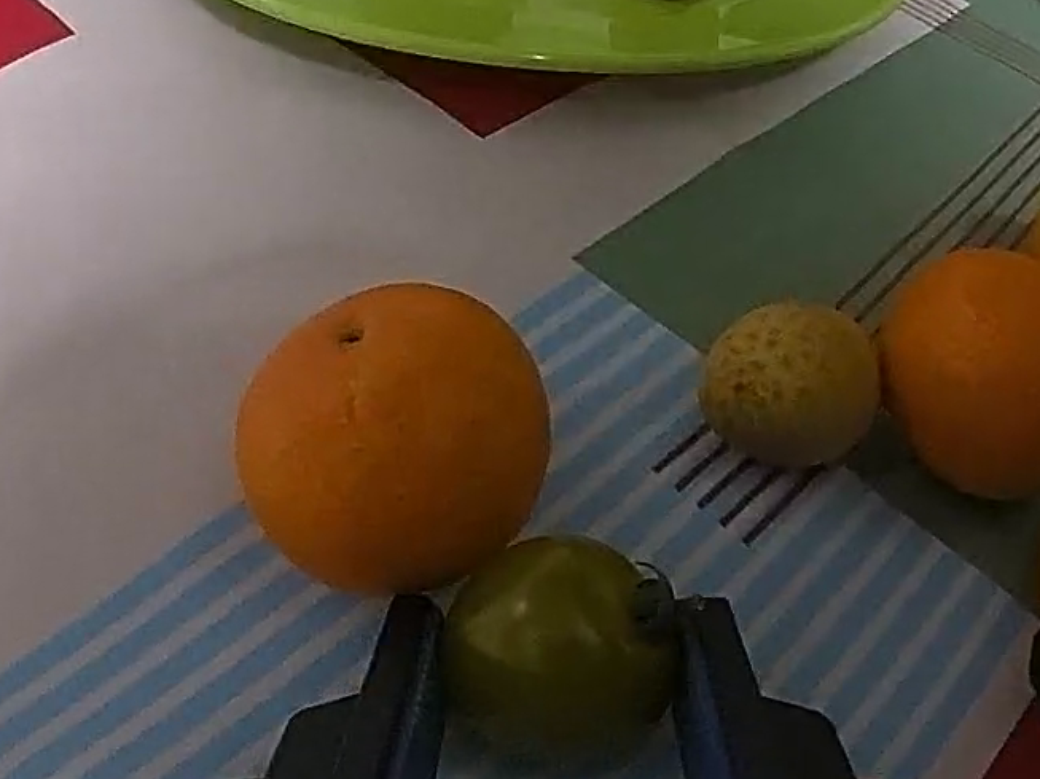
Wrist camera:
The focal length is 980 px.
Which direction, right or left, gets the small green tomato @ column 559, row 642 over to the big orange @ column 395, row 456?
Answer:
Left
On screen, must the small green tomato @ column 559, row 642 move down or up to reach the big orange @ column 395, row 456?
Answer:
Up
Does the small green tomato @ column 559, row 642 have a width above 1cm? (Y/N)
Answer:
Y
